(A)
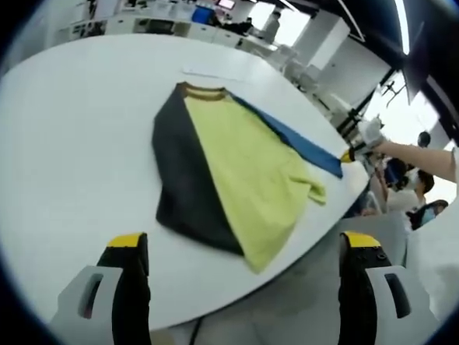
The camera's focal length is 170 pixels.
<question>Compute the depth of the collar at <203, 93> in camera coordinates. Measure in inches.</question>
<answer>15.7 inches</answer>
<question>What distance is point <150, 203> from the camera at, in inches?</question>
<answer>8.0 inches</answer>
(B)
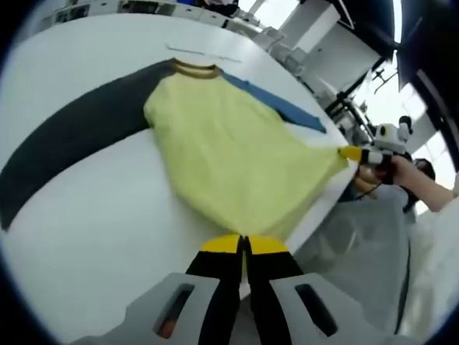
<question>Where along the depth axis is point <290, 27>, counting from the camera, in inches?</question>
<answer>111.5 inches</answer>
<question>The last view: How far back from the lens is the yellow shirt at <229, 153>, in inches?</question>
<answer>9.7 inches</answer>
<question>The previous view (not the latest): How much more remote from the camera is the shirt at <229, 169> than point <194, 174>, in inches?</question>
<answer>1.8 inches</answer>
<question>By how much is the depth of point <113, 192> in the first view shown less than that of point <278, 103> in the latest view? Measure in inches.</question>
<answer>10.2 inches</answer>
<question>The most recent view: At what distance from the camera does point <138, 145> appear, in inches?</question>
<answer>7.6 inches</answer>
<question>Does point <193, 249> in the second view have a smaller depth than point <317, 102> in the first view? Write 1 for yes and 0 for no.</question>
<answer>1</answer>
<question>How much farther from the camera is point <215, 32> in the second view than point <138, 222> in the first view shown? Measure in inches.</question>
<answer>19.7 inches</answer>
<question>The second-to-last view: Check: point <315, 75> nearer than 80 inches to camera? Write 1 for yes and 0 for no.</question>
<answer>0</answer>
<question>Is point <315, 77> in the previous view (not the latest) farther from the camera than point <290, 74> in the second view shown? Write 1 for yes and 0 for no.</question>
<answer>1</answer>
